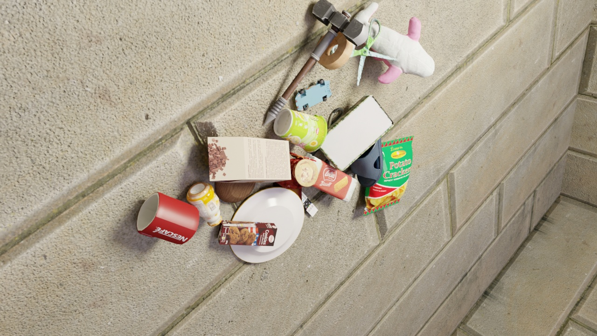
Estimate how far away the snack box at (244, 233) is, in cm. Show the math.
Opposite edges: (219, 232), (276, 234)
Actual size across the line of sight ≈ 14.4 cm
Size in pixels = √((276 − 219)² + (234 − 232)²) = 57 px
Focal length ≈ 430 px
Distance = focal length × actual size / size in pixels = 430 × 14.4 / 57 = 108.6 cm
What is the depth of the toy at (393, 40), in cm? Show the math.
Opposite edges: (372, 2), (400, 74)
Actual size across the line of sight ≈ 21.1 cm
Size in pixels = √((400 − 372)² + (74 − 2)²) = 77 px
Distance = focal length × actual size / size in pixels = 430 × 21.1 / 77 = 117.8 cm
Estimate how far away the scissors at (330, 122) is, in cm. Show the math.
Opposite edges: (340, 107), (311, 154)
Actual size across the line of sight ≈ 15.6 cm
Size in pixels = √((340 − 311)² + (154 − 107)²) = 55 px
Distance = focal length × actual size / size in pixels = 430 × 15.6 / 55 = 122.0 cm
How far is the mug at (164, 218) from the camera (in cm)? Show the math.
Opposite edges: (139, 209), (197, 228)
Actual size across the line of sight ≈ 12.9 cm
Size in pixels = √((197 − 139)² + (228 − 209)²) = 61 px
Distance = focal length × actual size / size in pixels = 430 × 12.9 / 61 = 90.9 cm
